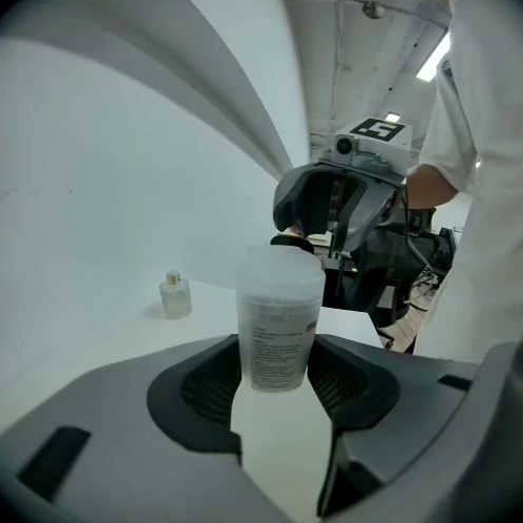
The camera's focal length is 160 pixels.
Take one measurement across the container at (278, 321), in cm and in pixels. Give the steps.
Actual size ≈ 3.9 cm
Edges: (237, 315), (317, 322)
Size in pixels = √((317 - 237)² + (322 - 315)²) = 80 px
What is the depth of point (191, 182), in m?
0.48
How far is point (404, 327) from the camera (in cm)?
136.0
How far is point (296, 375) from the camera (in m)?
0.08
